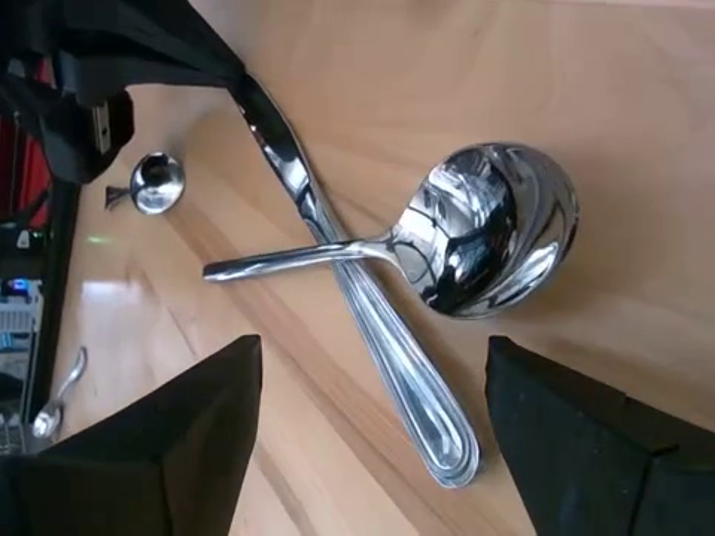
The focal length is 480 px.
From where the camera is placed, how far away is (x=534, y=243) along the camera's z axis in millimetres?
93

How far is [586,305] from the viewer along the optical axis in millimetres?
98

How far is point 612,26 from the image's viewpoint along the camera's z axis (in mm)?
96

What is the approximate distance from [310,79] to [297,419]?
4.80 inches

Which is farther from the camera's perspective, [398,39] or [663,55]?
[398,39]

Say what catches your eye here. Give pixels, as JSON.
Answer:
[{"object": "long smooth handle", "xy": [376, 335]}]

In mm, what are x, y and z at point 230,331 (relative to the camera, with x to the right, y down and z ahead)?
(-56, 28, 211)

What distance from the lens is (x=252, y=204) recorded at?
0.670 ft

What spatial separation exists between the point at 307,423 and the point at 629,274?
113 millimetres

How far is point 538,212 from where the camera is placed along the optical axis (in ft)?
0.305

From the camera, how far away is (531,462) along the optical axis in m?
0.091

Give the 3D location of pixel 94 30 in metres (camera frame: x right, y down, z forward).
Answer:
(-0.114, -0.103, 0.204)

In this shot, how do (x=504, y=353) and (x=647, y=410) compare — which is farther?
(x=504, y=353)

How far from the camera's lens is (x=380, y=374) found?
0.446ft

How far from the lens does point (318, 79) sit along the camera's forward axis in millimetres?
171

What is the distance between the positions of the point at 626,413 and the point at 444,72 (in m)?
0.094

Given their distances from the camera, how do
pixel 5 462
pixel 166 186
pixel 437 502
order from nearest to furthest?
pixel 5 462 → pixel 437 502 → pixel 166 186

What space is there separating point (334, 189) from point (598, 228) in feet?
0.285
